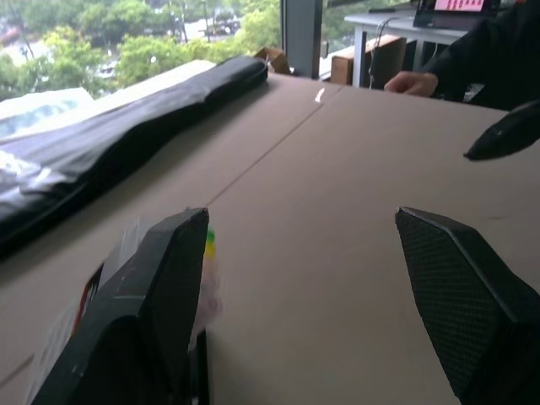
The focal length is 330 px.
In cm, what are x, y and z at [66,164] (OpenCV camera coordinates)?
(-20.1, -3.9, 32.7)

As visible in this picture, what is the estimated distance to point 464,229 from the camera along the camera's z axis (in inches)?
3.01

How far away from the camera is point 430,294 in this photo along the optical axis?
81 millimetres

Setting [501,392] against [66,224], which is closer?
[501,392]

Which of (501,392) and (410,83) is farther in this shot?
(410,83)

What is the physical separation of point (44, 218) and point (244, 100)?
367 millimetres

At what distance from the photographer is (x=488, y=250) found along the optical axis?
2.78 inches

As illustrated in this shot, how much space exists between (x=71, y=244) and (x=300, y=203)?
0.214 metres

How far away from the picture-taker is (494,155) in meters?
0.196

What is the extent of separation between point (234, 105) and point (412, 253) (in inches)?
19.56

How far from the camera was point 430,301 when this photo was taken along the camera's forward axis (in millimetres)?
81

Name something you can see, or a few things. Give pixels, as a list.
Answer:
- holder (207, 270)

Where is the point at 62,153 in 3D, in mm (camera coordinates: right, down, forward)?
(-217, -53, 346)

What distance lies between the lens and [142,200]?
34.3cm

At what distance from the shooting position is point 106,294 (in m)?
0.061

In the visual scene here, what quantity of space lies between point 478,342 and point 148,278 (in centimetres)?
6.5

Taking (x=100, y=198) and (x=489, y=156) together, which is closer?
(x=489, y=156)

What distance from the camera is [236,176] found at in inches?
14.92
